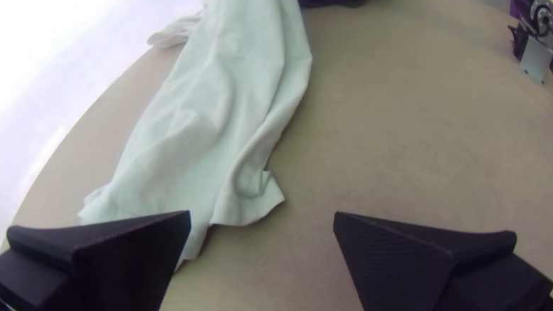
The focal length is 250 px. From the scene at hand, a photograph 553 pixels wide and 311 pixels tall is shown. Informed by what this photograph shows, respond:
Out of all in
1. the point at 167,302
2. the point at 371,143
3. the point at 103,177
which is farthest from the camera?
the point at 103,177

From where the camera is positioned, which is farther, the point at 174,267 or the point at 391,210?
the point at 391,210

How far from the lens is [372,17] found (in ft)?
1.05

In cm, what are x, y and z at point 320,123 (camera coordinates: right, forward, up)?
(4.0, 21.6, 2.9)

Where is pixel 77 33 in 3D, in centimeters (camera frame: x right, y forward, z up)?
(-41.0, 33.8, 26.0)

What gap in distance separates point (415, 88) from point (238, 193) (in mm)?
204

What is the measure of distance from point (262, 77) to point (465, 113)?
21.1cm

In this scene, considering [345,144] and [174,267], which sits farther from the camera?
[345,144]

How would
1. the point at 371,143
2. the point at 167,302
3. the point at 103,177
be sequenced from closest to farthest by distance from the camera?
1. the point at 167,302
2. the point at 371,143
3. the point at 103,177

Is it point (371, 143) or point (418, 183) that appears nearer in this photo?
point (418, 183)

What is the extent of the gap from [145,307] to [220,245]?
0.352ft

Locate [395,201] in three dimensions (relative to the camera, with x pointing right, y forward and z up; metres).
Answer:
(0.088, 0.163, -0.033)

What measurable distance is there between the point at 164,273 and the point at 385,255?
3.12 inches

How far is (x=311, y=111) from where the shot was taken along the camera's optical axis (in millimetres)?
227

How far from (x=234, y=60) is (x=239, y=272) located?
0.20 metres

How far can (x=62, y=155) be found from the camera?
0.28m

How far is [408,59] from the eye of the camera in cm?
24.9

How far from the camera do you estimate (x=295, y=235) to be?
16.4cm

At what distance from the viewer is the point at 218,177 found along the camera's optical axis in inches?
7.37

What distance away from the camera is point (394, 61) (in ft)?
0.82

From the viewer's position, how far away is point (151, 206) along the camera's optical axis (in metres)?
0.17

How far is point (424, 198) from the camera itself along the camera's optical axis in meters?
0.16

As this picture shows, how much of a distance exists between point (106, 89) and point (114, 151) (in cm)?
19.4
